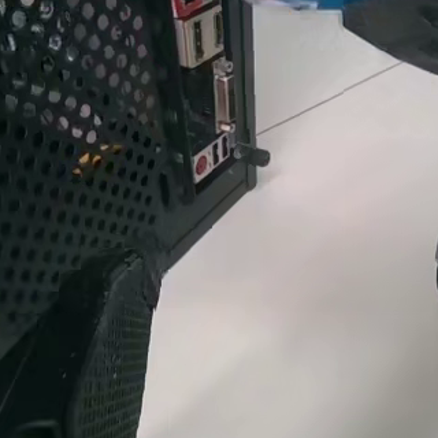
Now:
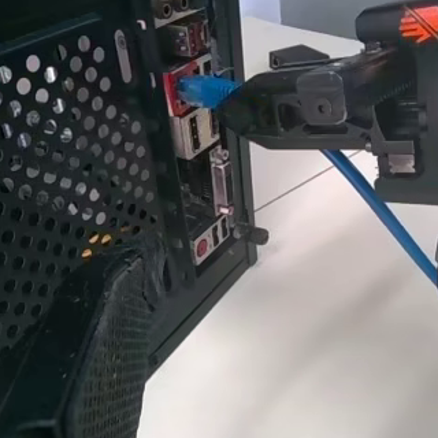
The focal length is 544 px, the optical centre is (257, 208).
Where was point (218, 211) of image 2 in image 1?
[219, 128]
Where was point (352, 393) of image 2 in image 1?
[351, 313]
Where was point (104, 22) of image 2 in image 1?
out of view
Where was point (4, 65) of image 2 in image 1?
out of view
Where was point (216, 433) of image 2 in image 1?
[213, 347]
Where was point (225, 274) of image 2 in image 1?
[224, 195]
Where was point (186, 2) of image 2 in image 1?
out of view
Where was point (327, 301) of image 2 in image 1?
[328, 226]
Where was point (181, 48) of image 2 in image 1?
out of view
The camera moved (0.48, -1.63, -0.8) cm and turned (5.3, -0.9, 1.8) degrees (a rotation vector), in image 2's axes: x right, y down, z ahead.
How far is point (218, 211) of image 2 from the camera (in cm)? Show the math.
Same point in image 1: (219, 128)
Lens distortion: small
With the camera's turn undone = (219, 128) rotated by (-5.3, 0.9, -1.8) degrees = (226, 180)
Parallax in y = 180 − 211 = -31 px
Pixels from centre = 180 − 208 = -28 px
Depth = (focal length × move down − pixels from centre × move ahead) / parallax = (544 × (-1.63) − (-28) × (-0.8)) / (-31) = (-886.72 − 22.4) / (-31) = -909.12 / (-31) = 29.3 cm
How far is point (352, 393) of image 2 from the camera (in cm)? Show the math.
Same point in image 1: (351, 313)
Lens distortion: small
With the camera's turn undone = (351, 313) rotated by (-5.3, 0.9, -1.8) degrees = (366, 363)
Parallax in y = 363 − 393 = -30 px
Pixels from centre = 363 − 208 = 155 px
Depth = (focal length × move down − pixels from centre × move ahead) / parallax = (544 × (-1.63) − 155 × (-0.8)) / (-30) = (-886.72 − (-124)) / (-30) = -762.72 / (-30) = 25.4 cm
